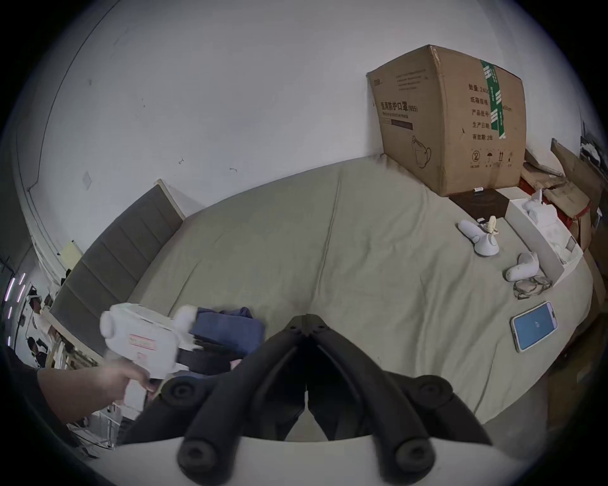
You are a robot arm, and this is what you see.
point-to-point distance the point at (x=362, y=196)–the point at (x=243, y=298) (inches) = 20.2
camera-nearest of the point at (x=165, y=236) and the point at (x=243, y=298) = point at (x=243, y=298)
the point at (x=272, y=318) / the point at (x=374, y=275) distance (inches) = 9.3
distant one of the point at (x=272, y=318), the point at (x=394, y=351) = point at (x=272, y=318)
